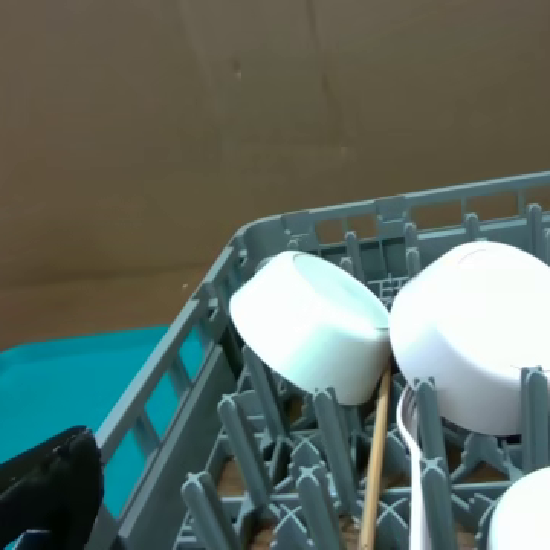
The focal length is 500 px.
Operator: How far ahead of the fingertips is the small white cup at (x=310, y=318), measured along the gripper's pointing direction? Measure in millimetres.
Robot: Roughly 184 millimetres.
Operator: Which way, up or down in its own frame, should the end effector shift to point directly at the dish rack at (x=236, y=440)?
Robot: Down.
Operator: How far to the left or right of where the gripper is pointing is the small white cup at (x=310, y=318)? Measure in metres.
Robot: Left by 0.015 metres.
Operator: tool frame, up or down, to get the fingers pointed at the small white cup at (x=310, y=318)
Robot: Down.
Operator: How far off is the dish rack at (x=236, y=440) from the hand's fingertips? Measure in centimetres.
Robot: Roughly 19.3 centimetres.
